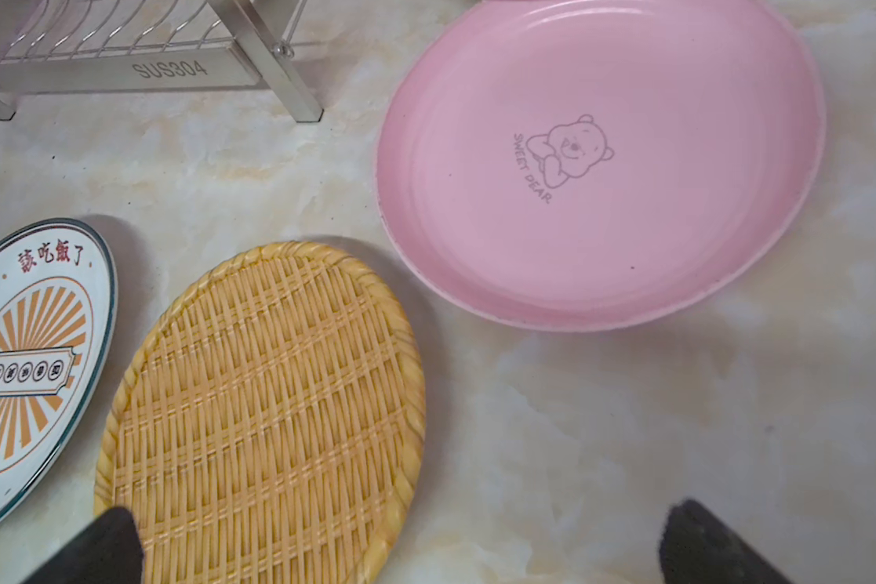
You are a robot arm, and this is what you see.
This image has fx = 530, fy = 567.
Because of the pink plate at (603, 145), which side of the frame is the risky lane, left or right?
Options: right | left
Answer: right
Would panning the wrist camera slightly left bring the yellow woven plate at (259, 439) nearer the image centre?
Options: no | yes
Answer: yes
